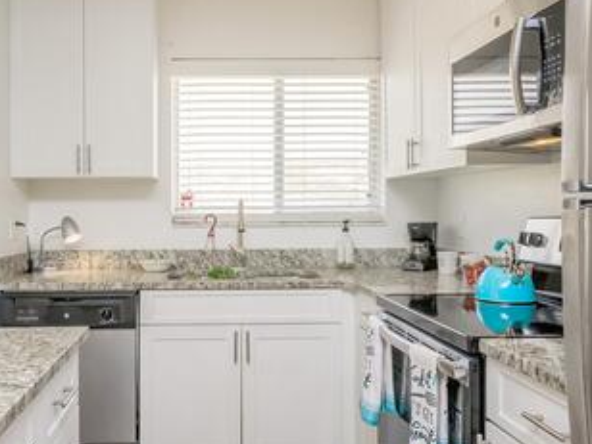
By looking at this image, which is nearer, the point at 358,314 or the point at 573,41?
the point at 573,41

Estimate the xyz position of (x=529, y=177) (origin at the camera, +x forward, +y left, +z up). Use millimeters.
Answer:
(2444, -928, 178)

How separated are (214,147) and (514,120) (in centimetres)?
198

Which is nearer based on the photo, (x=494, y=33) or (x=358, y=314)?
(x=494, y=33)

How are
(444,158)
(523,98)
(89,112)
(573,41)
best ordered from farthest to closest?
1. (89,112)
2. (444,158)
3. (523,98)
4. (573,41)

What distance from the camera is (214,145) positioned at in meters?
3.31

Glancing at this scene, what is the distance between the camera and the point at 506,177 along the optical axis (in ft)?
8.68

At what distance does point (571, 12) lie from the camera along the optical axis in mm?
764

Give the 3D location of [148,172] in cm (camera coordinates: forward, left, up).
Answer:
(295, 76, 26)

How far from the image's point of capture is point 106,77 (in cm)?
290

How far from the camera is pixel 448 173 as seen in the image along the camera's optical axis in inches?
124

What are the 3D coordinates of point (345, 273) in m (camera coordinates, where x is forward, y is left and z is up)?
(3.05, -0.24, -0.27)

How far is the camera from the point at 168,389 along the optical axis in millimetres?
2640

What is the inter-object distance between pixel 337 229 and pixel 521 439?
212 cm

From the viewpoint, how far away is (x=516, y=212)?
8.35 ft

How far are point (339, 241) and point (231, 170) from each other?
73cm

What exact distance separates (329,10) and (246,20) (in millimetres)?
470

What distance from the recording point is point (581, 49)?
29.5 inches

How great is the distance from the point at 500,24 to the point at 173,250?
6.92 ft

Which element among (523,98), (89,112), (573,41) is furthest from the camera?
(89,112)

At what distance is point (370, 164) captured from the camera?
3411 mm

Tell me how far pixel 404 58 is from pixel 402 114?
0.27m

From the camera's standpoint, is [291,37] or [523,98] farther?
[291,37]
